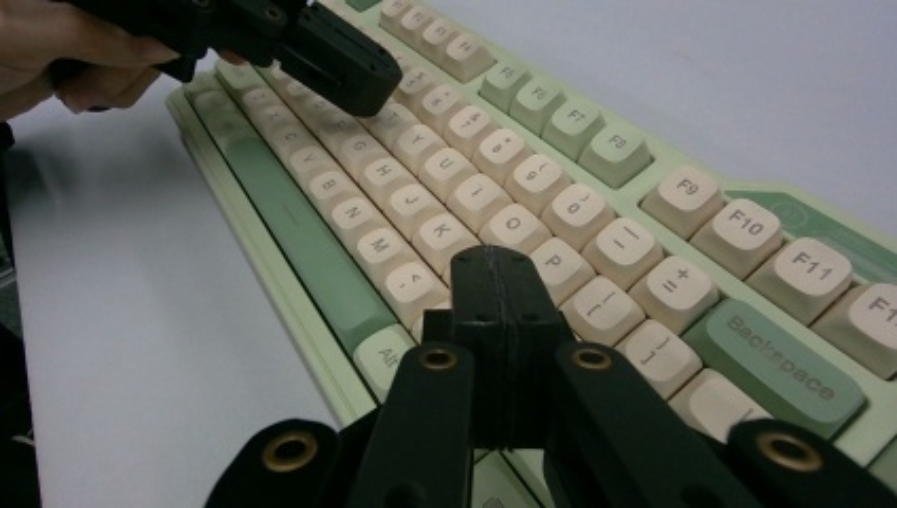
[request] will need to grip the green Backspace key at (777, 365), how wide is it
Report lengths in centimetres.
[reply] Just about 1.7 centimetres.
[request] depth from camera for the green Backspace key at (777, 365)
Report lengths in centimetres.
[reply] About 10.9 centimetres from the camera.
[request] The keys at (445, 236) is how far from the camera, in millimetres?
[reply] Approximately 150 millimetres.
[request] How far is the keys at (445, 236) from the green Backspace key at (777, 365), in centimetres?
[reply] About 9.5 centimetres.
